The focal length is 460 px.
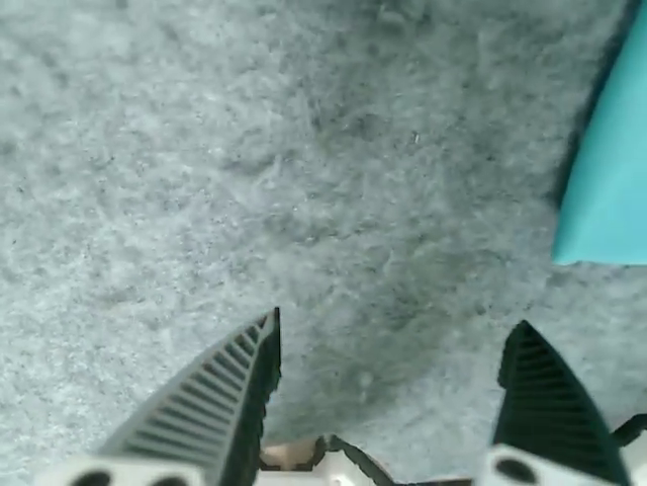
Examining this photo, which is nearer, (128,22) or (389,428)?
(128,22)

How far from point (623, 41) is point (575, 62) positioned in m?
0.01

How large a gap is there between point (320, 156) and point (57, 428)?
0.608ft

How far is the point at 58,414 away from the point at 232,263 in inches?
4.84

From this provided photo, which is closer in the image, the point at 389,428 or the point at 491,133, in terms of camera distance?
the point at 491,133

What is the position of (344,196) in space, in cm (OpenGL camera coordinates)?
(1.1, 1.5, -15.8)

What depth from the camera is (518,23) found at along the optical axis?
0.12 meters

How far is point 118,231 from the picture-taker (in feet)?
0.55

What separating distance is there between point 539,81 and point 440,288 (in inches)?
3.12

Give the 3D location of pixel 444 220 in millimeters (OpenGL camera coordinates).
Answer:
(47, 7, -164)

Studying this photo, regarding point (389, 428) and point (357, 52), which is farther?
point (389, 428)

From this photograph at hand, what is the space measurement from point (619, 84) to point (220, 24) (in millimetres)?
111

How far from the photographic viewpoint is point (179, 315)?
186 mm

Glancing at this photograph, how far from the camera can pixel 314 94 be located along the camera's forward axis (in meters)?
0.14

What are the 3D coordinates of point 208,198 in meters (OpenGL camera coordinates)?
(-0.036, 0.014, -0.160)

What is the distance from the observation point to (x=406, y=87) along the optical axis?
0.14m

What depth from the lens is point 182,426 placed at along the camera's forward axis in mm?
85

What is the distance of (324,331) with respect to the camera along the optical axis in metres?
0.19

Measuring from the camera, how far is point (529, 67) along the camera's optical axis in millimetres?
131

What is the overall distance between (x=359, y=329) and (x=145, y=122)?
111 mm

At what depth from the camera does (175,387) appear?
3.75 inches
